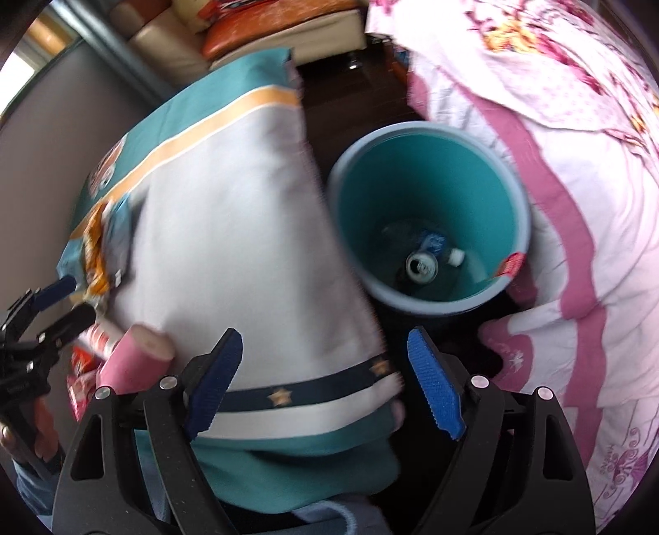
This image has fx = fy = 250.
> As seen in the photo, which lies farther from the camera: point <144, 303> or the bottle near <436, 247>?
The bottle near <436, 247>
> Find the depth of the teal bin near <428, 214>.
0.427 m
> Straight-line distance, the can near <419, 267> to the teal bin near <428, 214>?
0.100 m
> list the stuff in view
bin, can, plastic bottle, snack wrappers, pink cylinder, star-trimmed cloth, floral fabric, orange-brown cushion, gripper
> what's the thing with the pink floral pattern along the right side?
It's white and pink floral fabric, draped like bedding.
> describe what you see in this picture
A black gripper with blue finger pads is in front of a round bin holding some trash, between a grey and teal cloth-covered surface with wrappers on it and pink floral fabric.
> Would you say the can near <419, 267> sits under 0.3 m away from the camera?
No
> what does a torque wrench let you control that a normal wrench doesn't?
how tight the bolt gets
